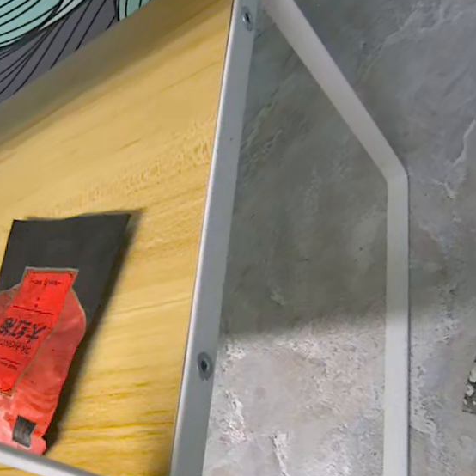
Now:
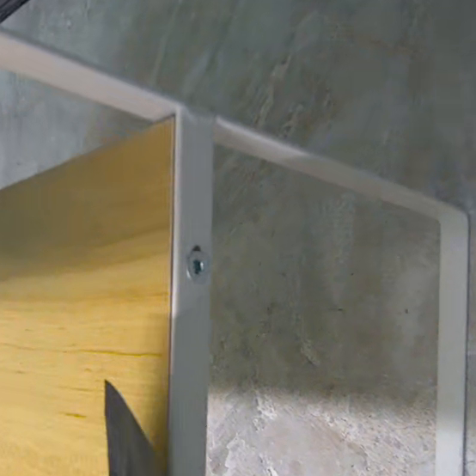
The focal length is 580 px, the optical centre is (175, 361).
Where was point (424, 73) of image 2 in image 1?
[374, 97]
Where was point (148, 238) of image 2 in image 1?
[216, 9]
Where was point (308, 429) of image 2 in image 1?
[273, 358]
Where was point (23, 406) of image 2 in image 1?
[76, 170]
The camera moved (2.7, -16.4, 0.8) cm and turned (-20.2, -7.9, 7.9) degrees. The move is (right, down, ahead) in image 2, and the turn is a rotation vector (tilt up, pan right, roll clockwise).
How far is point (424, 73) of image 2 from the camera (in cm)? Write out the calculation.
Same point in image 1: (374, 97)
Lens distortion: small, but non-square pixels can throw off triangulation
Estimated depth ≈ 25.6 cm
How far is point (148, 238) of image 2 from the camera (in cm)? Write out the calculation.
Same point in image 1: (216, 9)
Lens distortion: small, but non-square pixels can throw off triangulation
Estimated depth ≈ 15.2 cm
